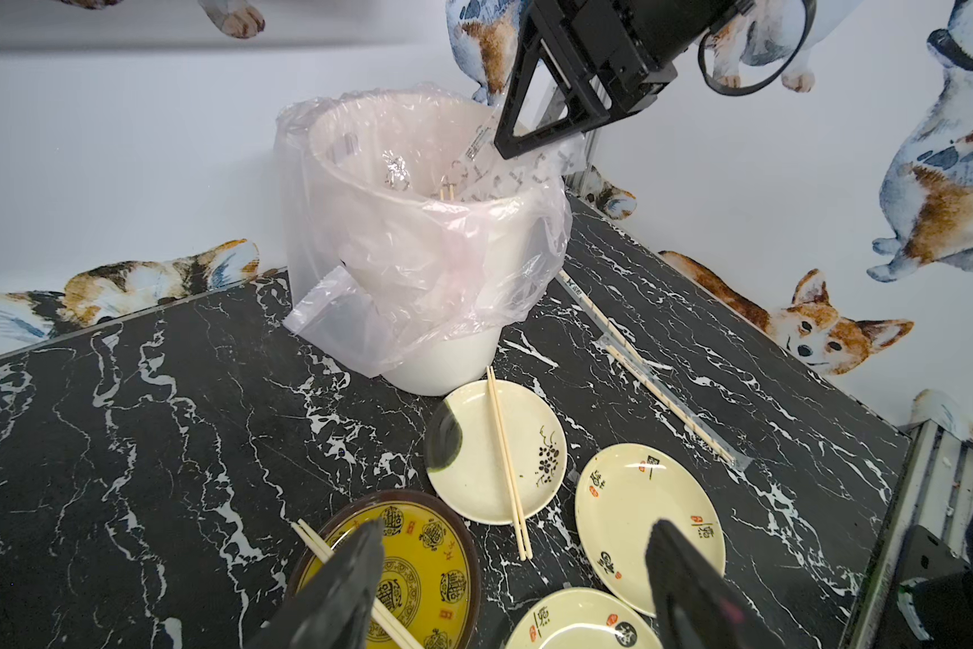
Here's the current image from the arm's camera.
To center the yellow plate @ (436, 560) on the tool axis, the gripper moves 7.2 centimeters to the left and 22.8 centimeters down.
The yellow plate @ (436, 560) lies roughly 28.0 centimeters from the fingertips.
